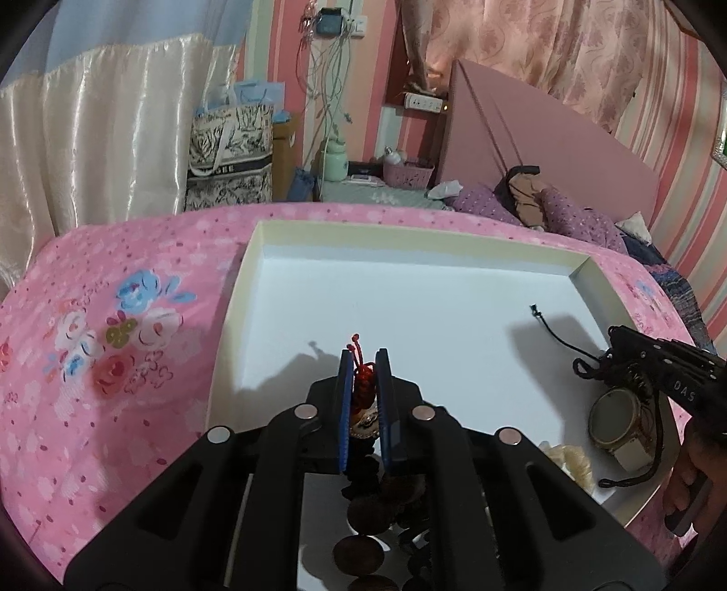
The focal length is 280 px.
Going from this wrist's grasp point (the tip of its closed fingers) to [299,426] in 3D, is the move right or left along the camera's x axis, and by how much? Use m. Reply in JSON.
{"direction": "left", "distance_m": 0.017}

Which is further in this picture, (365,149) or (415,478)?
(365,149)

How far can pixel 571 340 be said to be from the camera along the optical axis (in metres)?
0.188

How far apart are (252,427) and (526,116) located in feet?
4.274

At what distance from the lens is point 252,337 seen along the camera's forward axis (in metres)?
0.156

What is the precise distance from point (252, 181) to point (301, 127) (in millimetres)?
446

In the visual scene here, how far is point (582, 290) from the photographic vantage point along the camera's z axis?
23.4 cm

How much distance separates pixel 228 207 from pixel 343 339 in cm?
18.0

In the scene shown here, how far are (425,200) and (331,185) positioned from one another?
1.142 ft

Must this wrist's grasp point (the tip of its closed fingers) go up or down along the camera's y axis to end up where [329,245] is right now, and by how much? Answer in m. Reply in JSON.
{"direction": "up", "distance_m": 0.066}

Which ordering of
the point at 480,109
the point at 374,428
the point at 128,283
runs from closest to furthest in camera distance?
the point at 374,428, the point at 128,283, the point at 480,109

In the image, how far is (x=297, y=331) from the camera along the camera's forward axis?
6.47 inches

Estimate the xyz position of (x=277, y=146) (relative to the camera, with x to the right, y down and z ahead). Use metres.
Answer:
(-0.254, -0.421, 0.723)

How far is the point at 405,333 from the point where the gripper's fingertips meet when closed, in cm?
5.2

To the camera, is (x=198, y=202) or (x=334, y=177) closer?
(x=198, y=202)

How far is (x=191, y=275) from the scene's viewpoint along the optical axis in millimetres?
179

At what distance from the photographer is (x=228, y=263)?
7.70 inches

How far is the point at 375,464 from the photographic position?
0.101 metres

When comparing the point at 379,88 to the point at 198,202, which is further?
the point at 379,88

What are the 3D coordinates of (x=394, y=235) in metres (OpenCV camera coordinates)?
(0.022, -0.039, 0.201)

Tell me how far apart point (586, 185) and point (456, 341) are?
5.035ft

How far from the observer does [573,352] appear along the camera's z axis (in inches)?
7.08

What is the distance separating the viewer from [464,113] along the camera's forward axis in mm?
839

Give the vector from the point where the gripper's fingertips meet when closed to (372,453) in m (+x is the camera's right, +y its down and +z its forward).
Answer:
(0.004, 0.037, -0.023)

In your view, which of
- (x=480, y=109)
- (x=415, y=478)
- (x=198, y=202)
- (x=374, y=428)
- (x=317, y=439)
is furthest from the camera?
(x=480, y=109)

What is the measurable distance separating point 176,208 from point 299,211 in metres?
0.378

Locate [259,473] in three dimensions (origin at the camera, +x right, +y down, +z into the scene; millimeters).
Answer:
(-24, 42, 51)
